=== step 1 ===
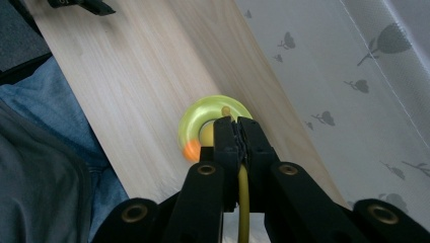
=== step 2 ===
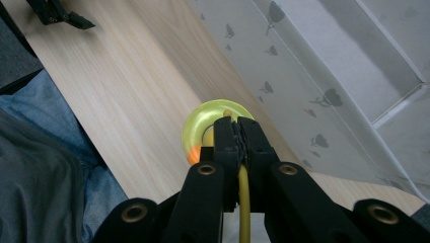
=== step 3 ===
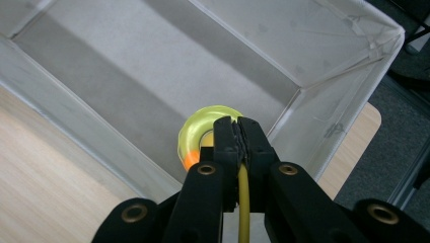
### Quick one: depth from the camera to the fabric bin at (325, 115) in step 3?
25.0 centimetres

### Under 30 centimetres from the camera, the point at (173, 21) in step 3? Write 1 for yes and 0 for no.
0

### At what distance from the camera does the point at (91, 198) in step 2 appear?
37.7 centimetres

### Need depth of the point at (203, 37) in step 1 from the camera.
33.0 centimetres

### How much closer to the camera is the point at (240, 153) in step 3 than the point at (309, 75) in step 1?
14.8 centimetres

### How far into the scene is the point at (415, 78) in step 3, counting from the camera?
106.2 centimetres

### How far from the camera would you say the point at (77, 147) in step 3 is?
36.4 centimetres

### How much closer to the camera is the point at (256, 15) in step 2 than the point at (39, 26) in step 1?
10.2 centimetres

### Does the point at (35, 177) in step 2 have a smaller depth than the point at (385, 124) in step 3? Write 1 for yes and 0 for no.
1

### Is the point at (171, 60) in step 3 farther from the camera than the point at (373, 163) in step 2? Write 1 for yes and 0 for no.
1

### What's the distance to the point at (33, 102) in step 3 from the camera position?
18.6 centimetres

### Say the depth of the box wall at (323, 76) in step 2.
19.7 centimetres

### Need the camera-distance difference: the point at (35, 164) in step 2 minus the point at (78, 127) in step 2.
-7.6 centimetres

